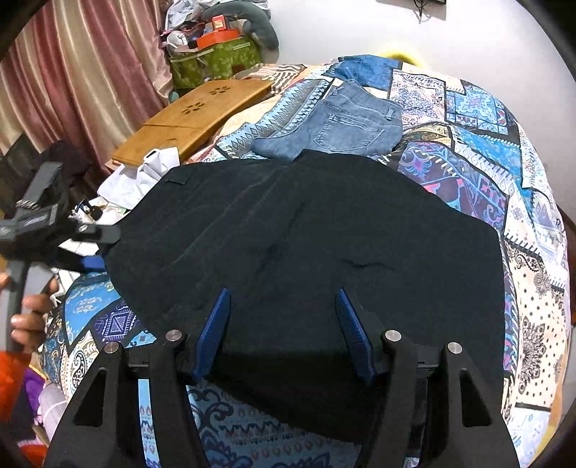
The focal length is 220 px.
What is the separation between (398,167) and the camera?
22.4 centimetres

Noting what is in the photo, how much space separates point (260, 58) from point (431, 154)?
5.419 feet

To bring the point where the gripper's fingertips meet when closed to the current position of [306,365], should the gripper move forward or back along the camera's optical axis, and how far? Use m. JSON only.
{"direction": "back", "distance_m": 0.034}

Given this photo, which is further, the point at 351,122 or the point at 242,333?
the point at 351,122

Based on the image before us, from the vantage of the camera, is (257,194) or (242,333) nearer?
(242,333)

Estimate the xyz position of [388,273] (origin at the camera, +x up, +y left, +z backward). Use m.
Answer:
(-0.021, -0.067, -0.128)

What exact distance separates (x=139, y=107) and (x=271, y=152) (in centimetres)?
142.6

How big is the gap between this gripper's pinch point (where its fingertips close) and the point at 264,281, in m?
0.016

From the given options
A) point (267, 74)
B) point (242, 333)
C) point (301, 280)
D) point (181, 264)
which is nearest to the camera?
point (242, 333)

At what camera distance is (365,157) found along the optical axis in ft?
0.691

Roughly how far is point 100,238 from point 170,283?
0.087m

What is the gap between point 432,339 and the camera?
9.4 cm

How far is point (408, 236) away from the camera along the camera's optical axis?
0.471 ft

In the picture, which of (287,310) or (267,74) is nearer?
(287,310)

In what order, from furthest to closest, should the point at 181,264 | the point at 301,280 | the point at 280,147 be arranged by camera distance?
the point at 280,147 → the point at 181,264 → the point at 301,280

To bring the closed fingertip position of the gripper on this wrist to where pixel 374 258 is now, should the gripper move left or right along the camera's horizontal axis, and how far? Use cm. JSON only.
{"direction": "right", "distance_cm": 6.0}

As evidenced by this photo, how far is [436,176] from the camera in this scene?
0.221 meters

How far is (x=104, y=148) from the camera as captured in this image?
39.57 inches

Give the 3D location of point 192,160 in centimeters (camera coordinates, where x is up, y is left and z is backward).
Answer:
(19.2, 21.7, -48.8)

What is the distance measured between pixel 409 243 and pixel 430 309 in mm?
50

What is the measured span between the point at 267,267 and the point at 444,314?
117 mm

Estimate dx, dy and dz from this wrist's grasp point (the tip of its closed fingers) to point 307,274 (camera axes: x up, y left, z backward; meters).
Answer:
(0.015, -0.015, -0.006)

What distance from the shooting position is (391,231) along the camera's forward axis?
0.149 m

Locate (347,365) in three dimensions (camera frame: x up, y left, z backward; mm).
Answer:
(-62, -32, -92)

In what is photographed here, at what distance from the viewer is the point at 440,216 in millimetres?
151

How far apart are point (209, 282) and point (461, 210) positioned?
289 mm

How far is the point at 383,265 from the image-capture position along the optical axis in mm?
132
